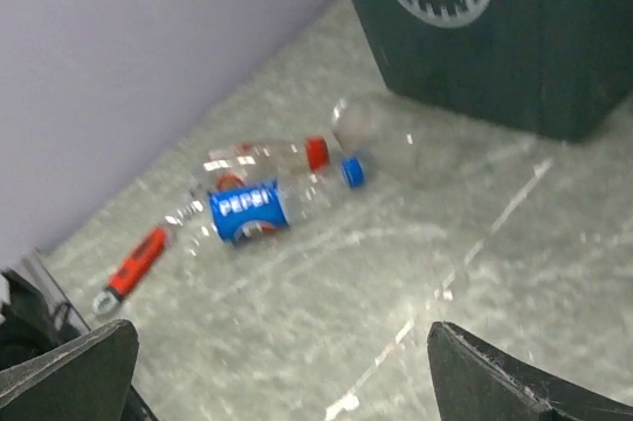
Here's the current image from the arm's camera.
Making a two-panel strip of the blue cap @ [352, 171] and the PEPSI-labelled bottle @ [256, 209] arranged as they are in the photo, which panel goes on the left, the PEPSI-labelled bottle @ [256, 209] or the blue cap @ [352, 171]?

the PEPSI-labelled bottle

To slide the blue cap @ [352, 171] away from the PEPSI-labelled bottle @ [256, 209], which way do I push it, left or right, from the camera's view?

right

